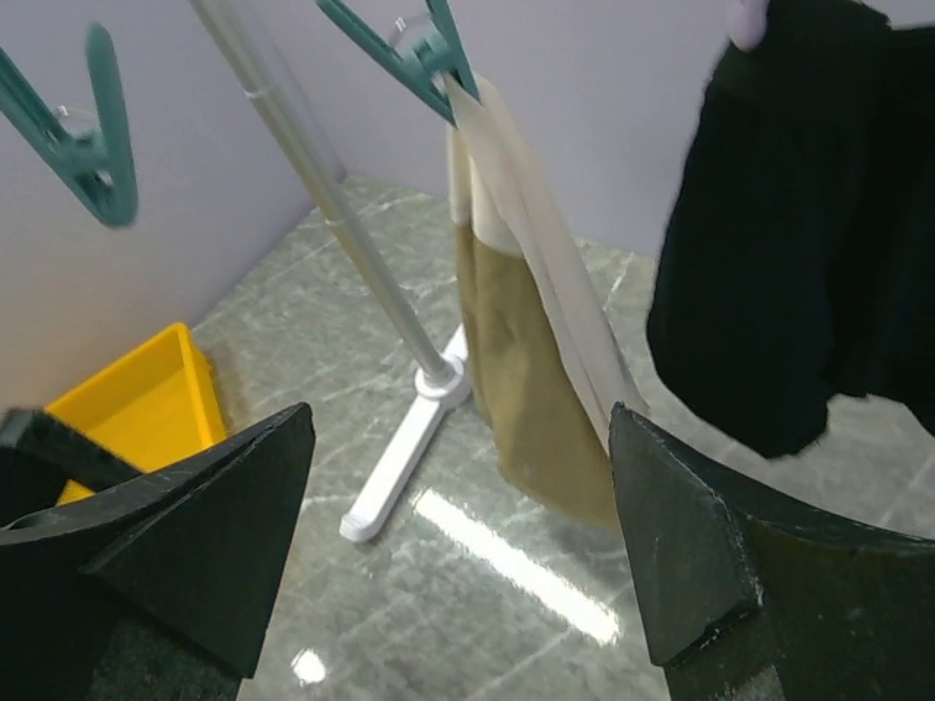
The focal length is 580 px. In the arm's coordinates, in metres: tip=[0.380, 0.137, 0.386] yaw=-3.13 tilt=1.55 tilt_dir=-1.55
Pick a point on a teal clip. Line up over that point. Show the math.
Teal clip: pixel (425, 50)
Going straight down, the gripper lands at: (631, 667)
Gap right in the picture ≈ 0.007 m (measured parallel to the ground, though from here the point appears left of the landing spot)
Gap up in the picture ≈ 0.088 m
Picture right, in the arm's axes = (cos(yaw), sin(yaw)) = (cos(-3.13), sin(-3.13)) = (-1.000, -0.012)
Picture up, in the arm's axes = (-sin(yaw), cos(yaw)) = (0.012, -1.000)
Move = gap right × picture right + gap up × picture up = 0.007 × (-1.000, -0.012) + 0.088 × (0.012, -1.000) = (-0.006, -0.088) m
New position = tip + move = (0.380, 0.137) + (-0.006, -0.088) = (0.374, 0.049) m
Length of the move = √((-0.006)² + (-0.088)²) = 0.088 m
Already lined up (within 0.02 m)? 0.088 ≥ 0.02, so no
